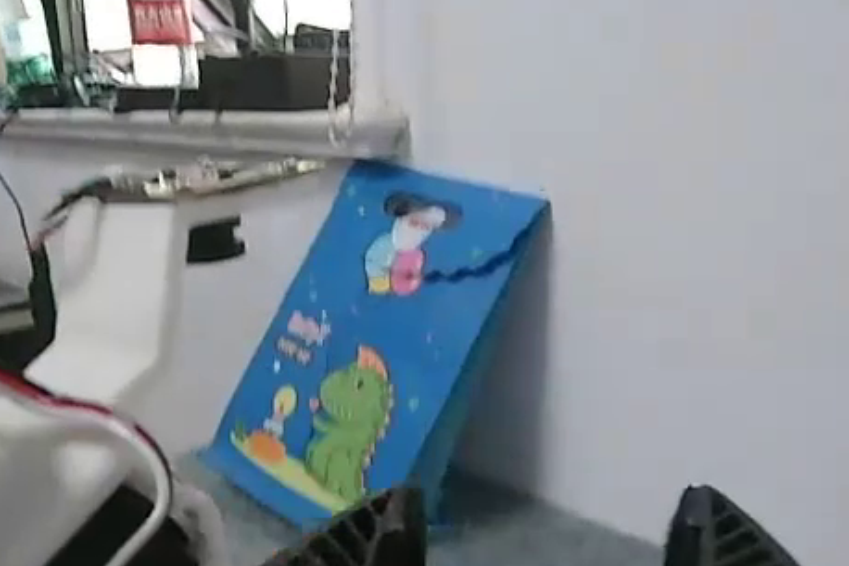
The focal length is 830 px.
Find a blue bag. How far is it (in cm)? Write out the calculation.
Pixel: (345, 409)
Edge pixels: (307, 524), (431, 176)
Apparent size = √((431 - 307)² + (524 - 176)²) = 369 px
True size ≈ 25.7 cm
Distance from the camera = focal length × true size / apparent size = 830 × 25.7 / 369 = 57.8 cm
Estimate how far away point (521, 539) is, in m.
0.55
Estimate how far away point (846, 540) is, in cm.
46.3
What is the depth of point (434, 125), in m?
0.61
